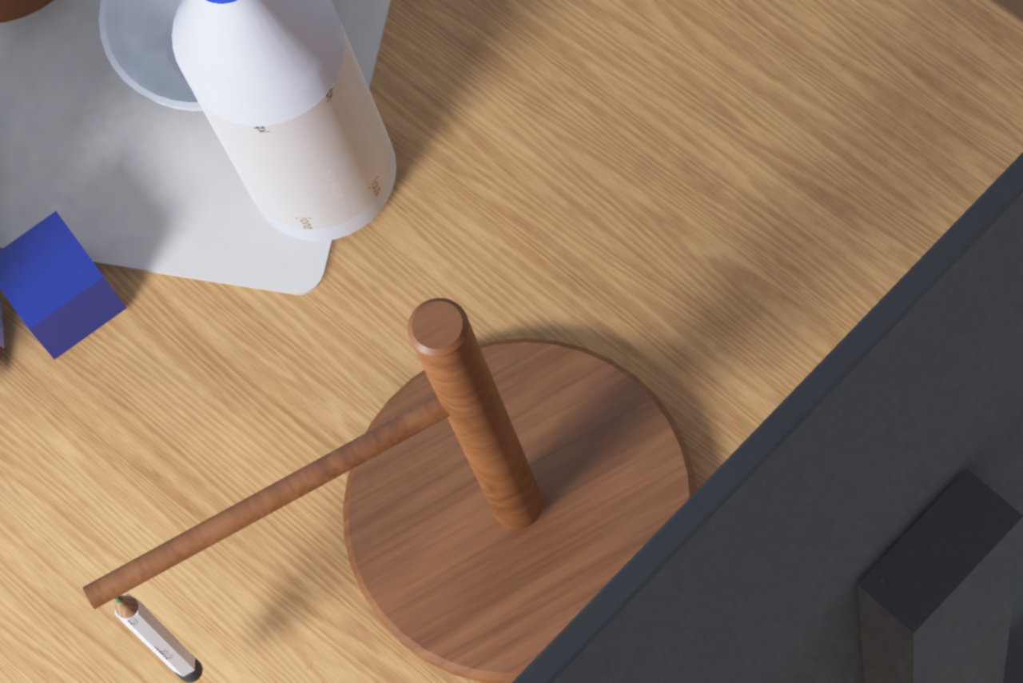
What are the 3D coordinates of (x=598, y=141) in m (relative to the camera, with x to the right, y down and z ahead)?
(0.040, -0.093, 1.344)

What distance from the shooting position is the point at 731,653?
2.959 feet

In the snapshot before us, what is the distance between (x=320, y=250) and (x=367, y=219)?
0.026 m

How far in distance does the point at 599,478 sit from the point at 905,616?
1.065ft

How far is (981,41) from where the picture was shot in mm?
1336

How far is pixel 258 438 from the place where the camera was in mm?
1316

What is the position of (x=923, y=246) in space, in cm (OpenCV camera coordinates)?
(18.6, -4.3, 130.6)

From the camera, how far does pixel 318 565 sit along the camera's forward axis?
129.2 cm

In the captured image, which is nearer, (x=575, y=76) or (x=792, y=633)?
(x=792, y=633)

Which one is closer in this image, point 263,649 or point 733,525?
point 733,525

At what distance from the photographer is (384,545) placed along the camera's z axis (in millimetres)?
1276

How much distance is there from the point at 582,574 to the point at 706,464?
0.252ft

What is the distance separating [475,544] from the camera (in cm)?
127.1

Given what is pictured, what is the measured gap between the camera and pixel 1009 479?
1.058 metres

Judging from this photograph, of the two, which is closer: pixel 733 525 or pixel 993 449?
pixel 733 525

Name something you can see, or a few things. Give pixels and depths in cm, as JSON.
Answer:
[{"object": "block", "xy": [56, 286], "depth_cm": 130.7}]

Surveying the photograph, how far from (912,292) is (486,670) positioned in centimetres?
50.6

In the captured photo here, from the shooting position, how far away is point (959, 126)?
1.323 meters
